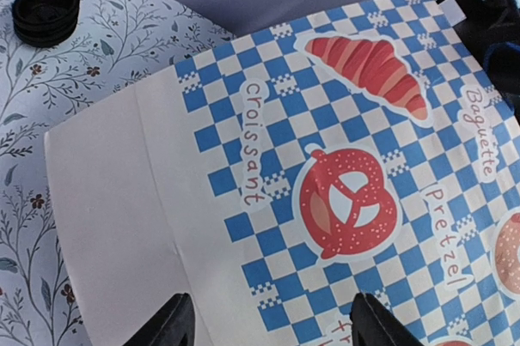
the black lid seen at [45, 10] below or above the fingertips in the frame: Above.
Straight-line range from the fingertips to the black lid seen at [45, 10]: 40.2 centimeters.
